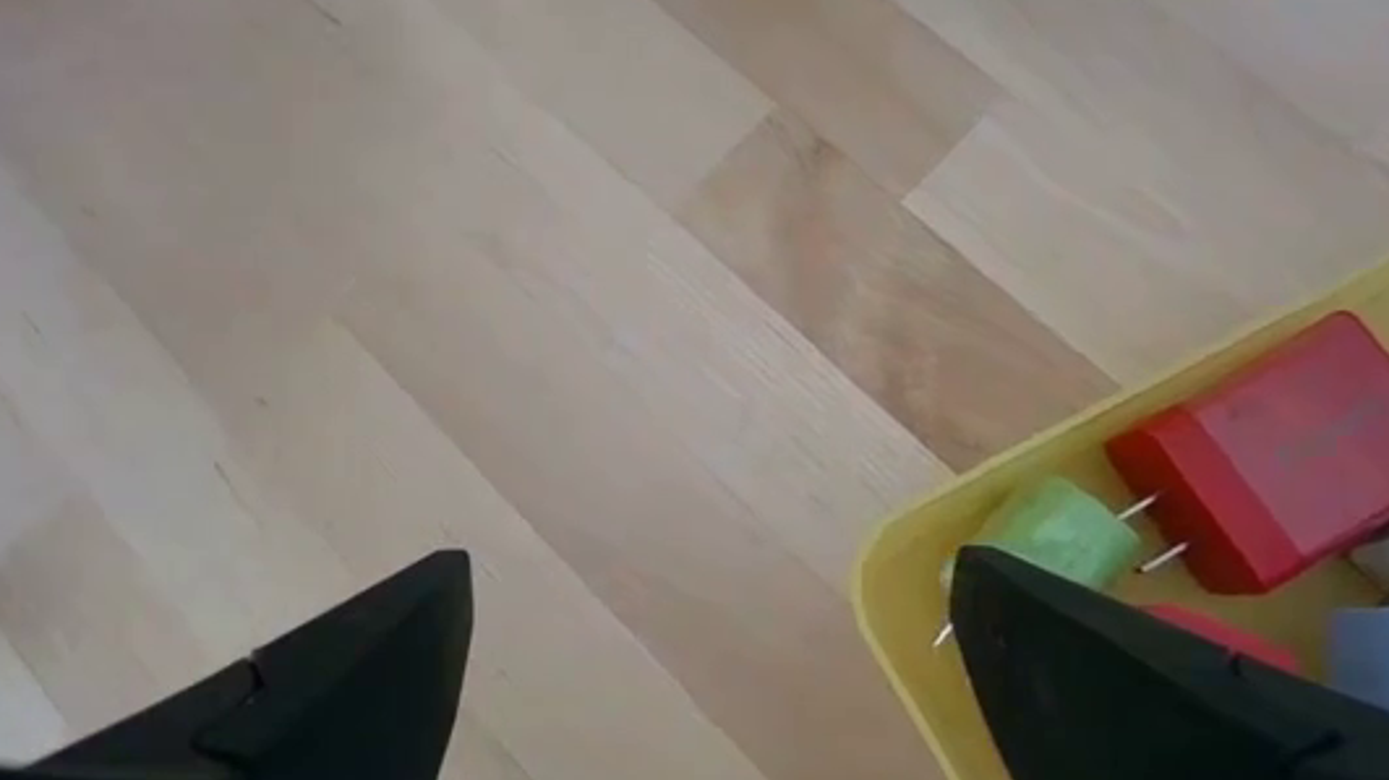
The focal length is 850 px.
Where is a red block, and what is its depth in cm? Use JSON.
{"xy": [1298, 452], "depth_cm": 19.0}
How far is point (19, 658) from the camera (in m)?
0.26
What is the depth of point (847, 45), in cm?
25.4
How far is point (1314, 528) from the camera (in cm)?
18.6
